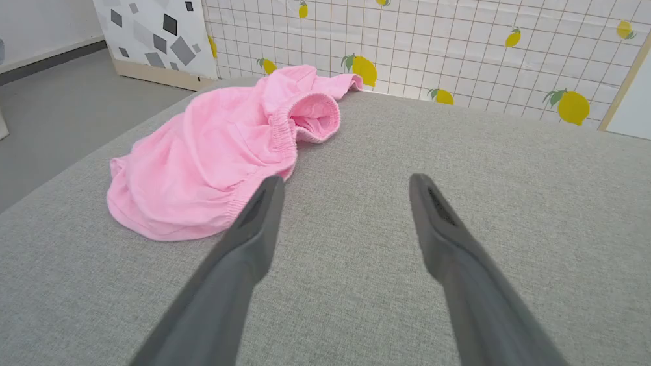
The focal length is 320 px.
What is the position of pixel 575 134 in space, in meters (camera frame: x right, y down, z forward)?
(0.299, -0.057, 0.367)

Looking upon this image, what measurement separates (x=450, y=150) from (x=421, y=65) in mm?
584

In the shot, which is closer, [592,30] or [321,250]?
[321,250]

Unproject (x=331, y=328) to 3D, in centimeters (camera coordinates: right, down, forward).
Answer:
(0.4, 8.7, 19.8)

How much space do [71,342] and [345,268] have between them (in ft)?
0.562

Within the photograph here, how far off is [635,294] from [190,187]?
0.330 m

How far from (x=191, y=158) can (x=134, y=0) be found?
1.071 m

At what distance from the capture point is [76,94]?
117.7 cm

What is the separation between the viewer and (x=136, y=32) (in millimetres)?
1097

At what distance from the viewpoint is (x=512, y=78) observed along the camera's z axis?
768 mm

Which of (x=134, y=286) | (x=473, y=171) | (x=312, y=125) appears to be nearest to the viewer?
(x=134, y=286)

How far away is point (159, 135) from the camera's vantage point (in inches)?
12.55

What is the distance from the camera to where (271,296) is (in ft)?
0.698

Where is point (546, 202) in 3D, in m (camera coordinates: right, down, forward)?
(0.194, 0.017, 0.276)

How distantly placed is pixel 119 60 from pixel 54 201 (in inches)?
46.31

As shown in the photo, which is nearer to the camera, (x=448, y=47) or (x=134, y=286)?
(x=134, y=286)

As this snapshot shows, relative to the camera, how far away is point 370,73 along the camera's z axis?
89.0 centimetres

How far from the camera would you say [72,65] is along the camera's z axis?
4.524 ft

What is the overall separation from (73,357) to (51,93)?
55.20 inches

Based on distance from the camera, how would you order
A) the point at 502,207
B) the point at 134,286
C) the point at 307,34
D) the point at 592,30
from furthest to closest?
the point at 307,34 → the point at 592,30 → the point at 502,207 → the point at 134,286

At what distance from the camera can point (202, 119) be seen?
0.328m

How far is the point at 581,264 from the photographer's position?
0.228m

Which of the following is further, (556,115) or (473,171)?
(556,115)
